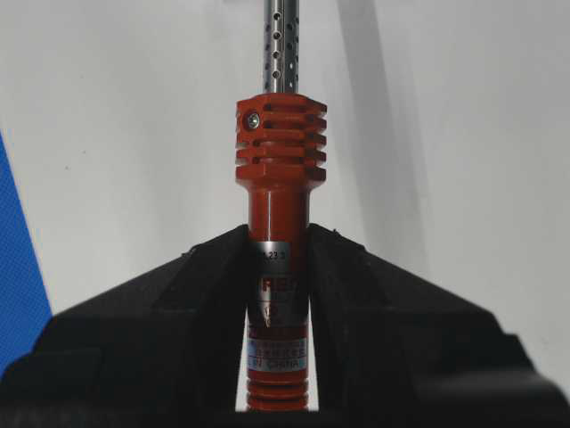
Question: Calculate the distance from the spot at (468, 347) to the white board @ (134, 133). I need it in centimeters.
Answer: 15.8 cm

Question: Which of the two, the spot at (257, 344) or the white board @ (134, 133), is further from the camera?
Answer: the white board @ (134, 133)

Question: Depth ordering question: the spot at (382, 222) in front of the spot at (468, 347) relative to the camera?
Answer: no

